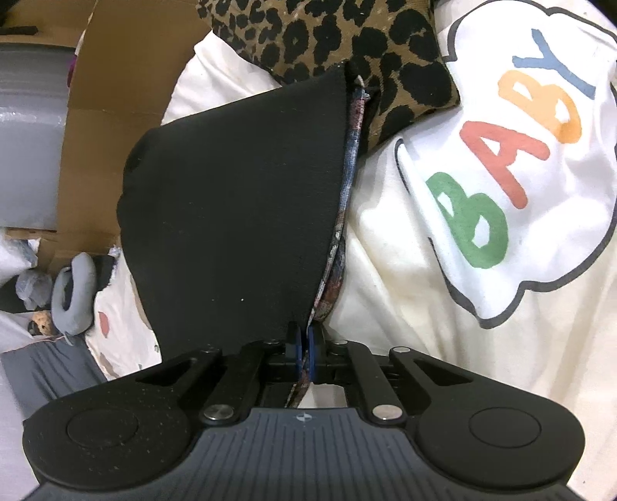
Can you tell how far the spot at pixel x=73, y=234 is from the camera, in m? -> 0.655 meters
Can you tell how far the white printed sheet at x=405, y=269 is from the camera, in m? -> 0.134 meters
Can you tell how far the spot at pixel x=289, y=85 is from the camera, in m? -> 0.159 meters
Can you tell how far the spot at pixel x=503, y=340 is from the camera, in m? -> 0.100 meters
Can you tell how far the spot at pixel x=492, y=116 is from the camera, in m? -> 0.099 meters
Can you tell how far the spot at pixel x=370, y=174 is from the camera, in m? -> 0.143 meters
